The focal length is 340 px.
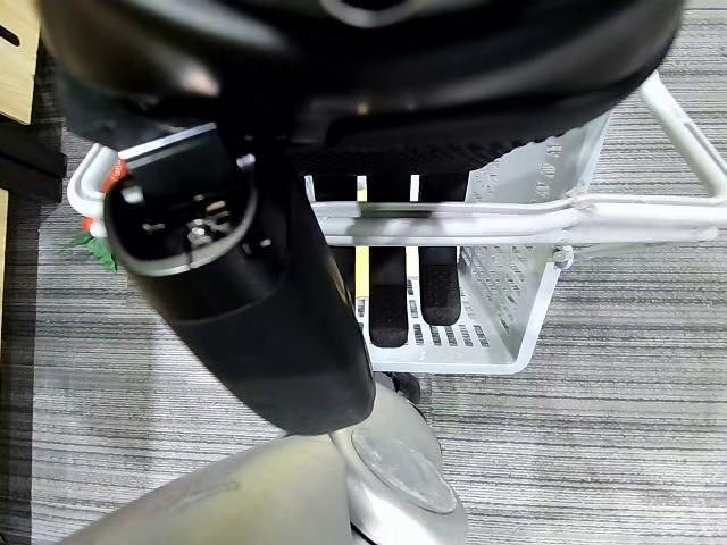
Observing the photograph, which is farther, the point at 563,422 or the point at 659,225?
the point at 563,422

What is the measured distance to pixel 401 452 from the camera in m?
0.19

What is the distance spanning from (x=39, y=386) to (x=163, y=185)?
2.560ft

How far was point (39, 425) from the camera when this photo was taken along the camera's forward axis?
22.87 inches

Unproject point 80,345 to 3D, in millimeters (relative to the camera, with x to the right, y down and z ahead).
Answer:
(-485, 106, 582)

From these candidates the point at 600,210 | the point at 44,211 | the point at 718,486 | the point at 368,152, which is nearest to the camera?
the point at 368,152

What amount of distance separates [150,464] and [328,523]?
0.60m

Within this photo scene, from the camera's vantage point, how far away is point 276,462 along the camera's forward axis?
115mm

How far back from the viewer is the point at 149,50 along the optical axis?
0.04m

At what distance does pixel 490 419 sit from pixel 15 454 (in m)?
0.81

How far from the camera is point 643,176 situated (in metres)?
0.51

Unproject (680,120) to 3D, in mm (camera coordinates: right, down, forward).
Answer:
(164, -84, 175)

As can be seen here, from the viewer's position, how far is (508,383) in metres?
0.52

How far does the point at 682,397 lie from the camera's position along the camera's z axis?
495 millimetres

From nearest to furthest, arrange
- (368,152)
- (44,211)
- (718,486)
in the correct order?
(368,152) < (718,486) < (44,211)

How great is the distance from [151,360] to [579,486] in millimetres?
700

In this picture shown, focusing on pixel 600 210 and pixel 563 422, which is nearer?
pixel 600 210

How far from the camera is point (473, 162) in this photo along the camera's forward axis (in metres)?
0.08

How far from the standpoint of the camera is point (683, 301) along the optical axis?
0.50 meters

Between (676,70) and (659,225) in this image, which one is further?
(676,70)

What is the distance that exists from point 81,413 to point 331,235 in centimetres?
70.9

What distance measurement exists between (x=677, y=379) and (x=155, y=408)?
2.661ft

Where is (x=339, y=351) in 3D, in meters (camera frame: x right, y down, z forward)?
(-0.005, 0.014, 0.071)
